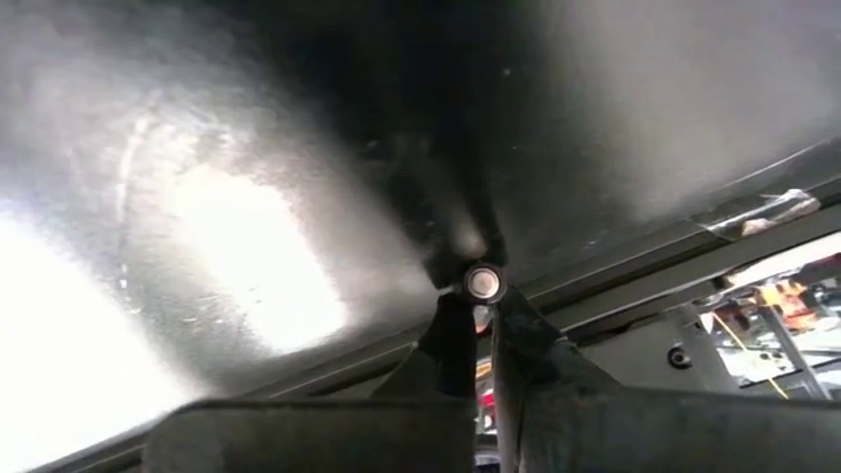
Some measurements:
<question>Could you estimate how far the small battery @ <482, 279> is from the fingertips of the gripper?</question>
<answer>About 0.4 inches straight-line.</answer>
